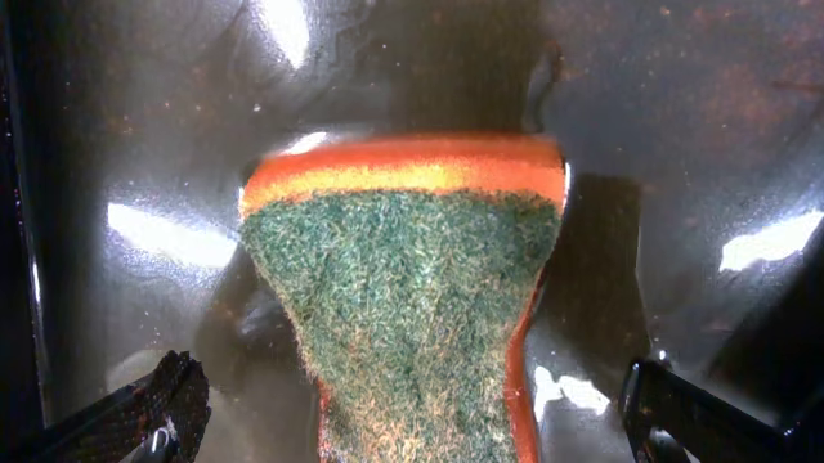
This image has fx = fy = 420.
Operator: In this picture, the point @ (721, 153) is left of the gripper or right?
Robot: right
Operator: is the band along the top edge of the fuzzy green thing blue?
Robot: no, that band is orange.
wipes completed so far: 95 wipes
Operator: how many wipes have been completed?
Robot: 95 wipes
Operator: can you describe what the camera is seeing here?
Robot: there's a fuzzy green item with an orange edge lying on a dark, shiny, somewhat smudged surface. bright light reflections show up around it, and dark gripper tips poke in from the lower left and lower right.
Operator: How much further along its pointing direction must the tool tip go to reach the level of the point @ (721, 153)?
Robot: ~8 millimetres
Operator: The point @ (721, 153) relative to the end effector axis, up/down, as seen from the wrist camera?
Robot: 51 millimetres up
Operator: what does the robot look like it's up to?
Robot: probably lining up to grab something, or wiping a surface
